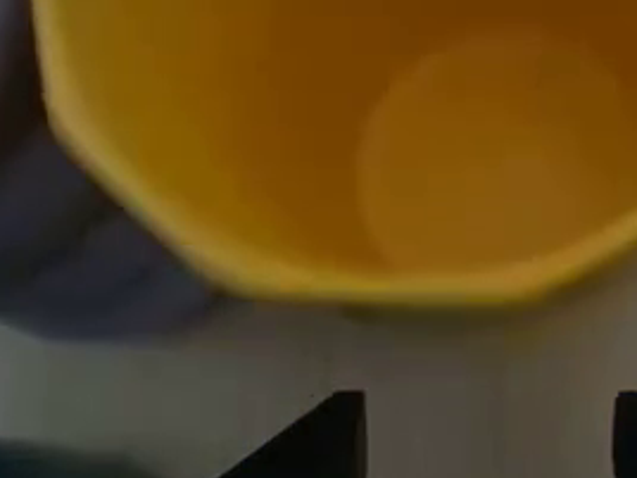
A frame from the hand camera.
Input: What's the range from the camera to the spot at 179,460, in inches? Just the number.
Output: 6.6
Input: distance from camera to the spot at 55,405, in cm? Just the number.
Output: 18.1
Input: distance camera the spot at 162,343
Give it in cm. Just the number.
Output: 17.4
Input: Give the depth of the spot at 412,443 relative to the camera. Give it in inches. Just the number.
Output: 6.0
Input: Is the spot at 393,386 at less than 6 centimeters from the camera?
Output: no
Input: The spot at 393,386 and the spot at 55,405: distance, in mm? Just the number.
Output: 78
